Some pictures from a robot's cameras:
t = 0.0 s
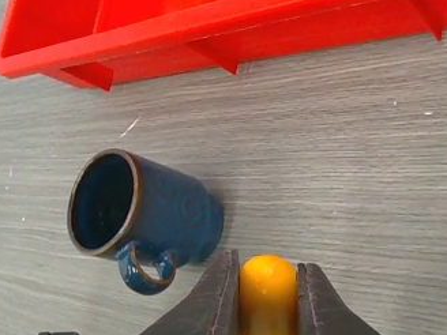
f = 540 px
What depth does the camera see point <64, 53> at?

About 39.4 centimeters.

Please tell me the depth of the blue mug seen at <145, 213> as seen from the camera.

About 29.9 centimeters.

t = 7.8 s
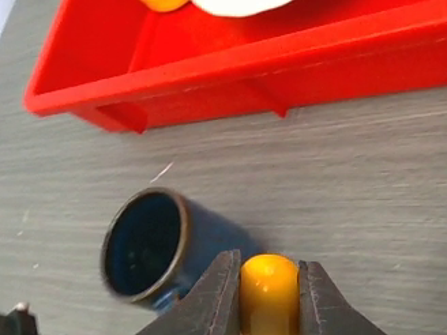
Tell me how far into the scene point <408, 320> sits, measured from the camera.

About 25.2 centimeters.

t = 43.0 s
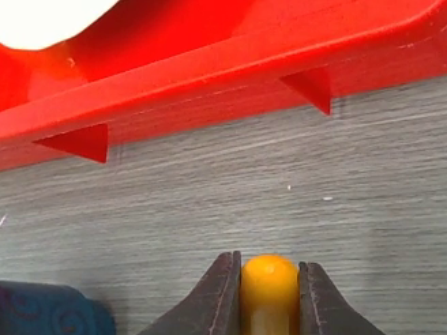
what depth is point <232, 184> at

About 27.4 centimeters.

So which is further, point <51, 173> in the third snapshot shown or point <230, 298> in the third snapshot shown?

Point <51, 173> in the third snapshot shown.

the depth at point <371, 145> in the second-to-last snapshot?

About 31.0 centimeters.

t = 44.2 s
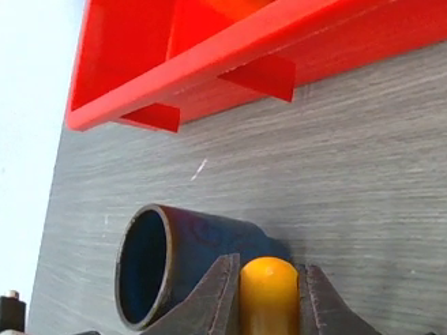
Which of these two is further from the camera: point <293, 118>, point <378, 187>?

Point <293, 118>.

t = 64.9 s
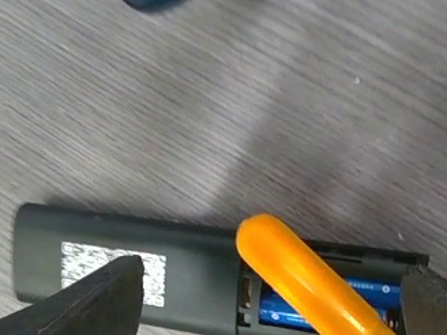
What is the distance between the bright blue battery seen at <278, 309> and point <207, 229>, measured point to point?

About 3.7 centimeters.

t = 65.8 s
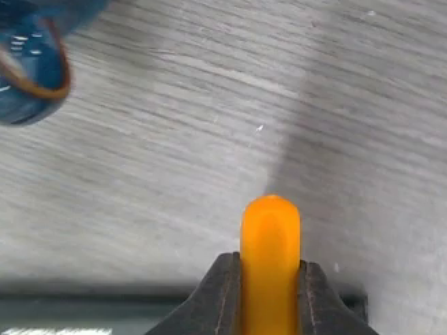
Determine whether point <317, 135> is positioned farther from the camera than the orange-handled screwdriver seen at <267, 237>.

Yes.

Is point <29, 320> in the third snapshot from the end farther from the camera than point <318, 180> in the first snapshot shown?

Yes.

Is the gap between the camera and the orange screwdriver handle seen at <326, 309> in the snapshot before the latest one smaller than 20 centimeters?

Yes.

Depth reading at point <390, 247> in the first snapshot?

About 27.1 centimeters.

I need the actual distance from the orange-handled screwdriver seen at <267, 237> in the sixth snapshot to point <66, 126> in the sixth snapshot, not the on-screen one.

About 9.5 centimeters.

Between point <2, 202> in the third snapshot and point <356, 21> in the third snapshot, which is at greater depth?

Point <2, 202> in the third snapshot.

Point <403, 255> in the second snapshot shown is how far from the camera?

About 26.8 centimeters.

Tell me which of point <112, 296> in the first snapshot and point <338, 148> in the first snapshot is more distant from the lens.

Point <112, 296> in the first snapshot.

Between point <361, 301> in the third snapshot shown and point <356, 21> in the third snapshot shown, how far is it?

About 11.7 centimeters.

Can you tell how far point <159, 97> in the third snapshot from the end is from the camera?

About 31.6 centimeters.

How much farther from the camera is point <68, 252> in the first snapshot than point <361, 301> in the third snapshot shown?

24.5 centimeters.

